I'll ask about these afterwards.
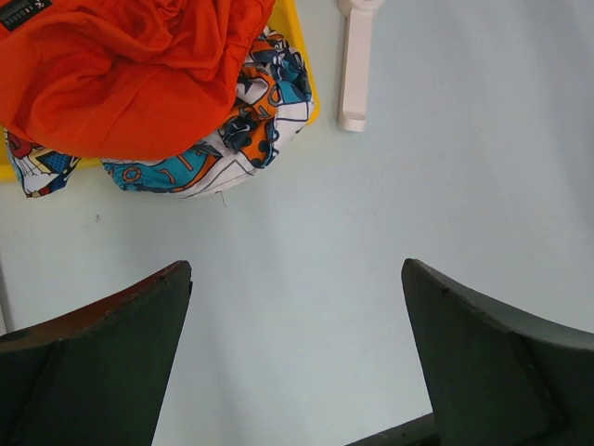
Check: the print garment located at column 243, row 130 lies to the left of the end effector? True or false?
True
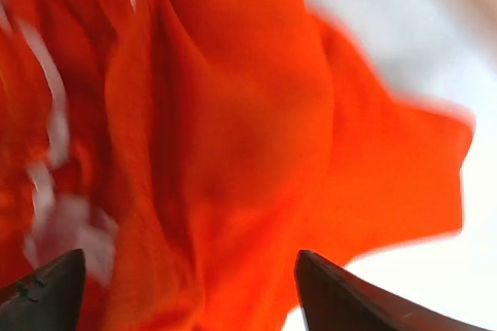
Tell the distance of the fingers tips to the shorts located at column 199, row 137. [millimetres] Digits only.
50
